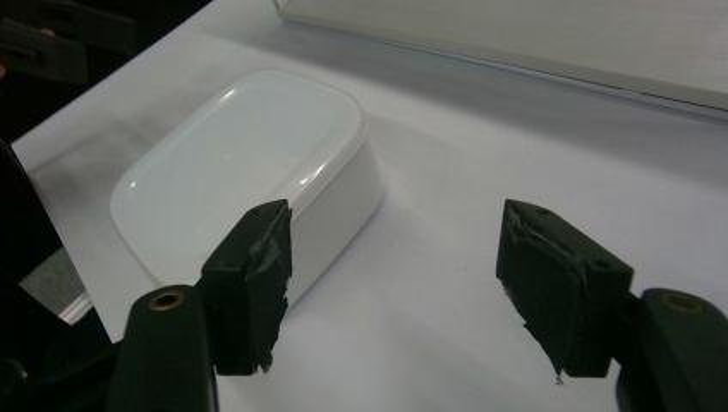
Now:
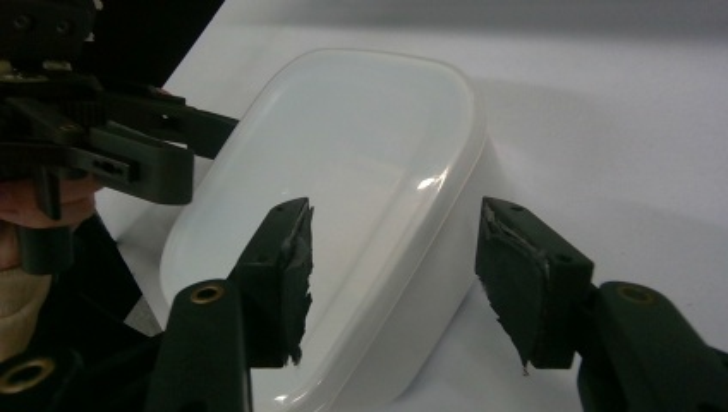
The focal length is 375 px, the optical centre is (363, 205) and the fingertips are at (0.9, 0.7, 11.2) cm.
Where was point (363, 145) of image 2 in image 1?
[280, 142]
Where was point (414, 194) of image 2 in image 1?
[303, 176]
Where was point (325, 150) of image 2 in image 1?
[254, 140]
